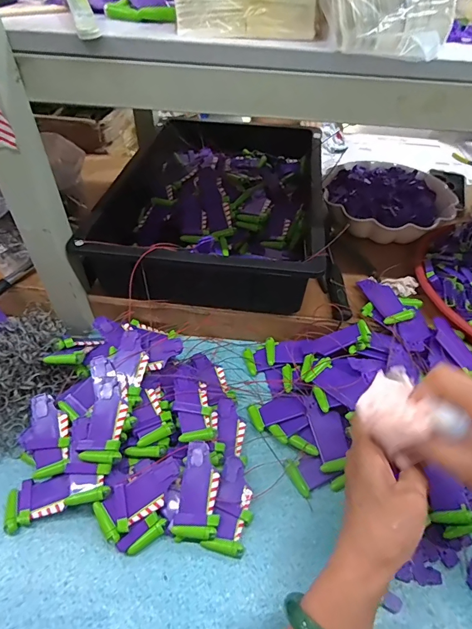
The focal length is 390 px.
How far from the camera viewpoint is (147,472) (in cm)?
40.9

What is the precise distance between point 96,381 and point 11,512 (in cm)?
15.0

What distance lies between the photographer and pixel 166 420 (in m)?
0.443

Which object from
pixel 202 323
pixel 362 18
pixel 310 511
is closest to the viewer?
pixel 362 18

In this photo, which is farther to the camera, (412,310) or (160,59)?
(412,310)

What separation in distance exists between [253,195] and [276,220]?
0.058 metres

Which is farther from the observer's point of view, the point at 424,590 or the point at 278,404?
the point at 278,404

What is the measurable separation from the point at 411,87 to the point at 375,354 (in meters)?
0.289

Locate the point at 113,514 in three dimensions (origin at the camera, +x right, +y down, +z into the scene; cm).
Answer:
(-12.0, 19.7, 38.4)

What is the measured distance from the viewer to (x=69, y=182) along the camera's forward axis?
60.5 centimetres

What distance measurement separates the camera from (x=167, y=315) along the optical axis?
553 mm

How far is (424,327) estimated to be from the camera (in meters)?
0.502

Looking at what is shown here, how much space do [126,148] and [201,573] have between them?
0.928 meters

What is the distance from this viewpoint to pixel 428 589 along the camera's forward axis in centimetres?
37.1

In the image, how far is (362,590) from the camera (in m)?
0.273

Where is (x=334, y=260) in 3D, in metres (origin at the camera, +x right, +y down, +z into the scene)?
(0.157, -0.085, 0.621)

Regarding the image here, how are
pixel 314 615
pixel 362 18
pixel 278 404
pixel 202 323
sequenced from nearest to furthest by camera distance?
pixel 314 615 → pixel 362 18 → pixel 278 404 → pixel 202 323

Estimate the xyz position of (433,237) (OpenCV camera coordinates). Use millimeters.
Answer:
(313, -122, 617)

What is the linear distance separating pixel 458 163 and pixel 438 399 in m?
0.981

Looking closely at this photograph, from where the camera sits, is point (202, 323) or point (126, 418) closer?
point (126, 418)

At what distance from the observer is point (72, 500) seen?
39.6 centimetres

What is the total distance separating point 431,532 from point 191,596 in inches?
9.69

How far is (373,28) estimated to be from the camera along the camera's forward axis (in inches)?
12.38
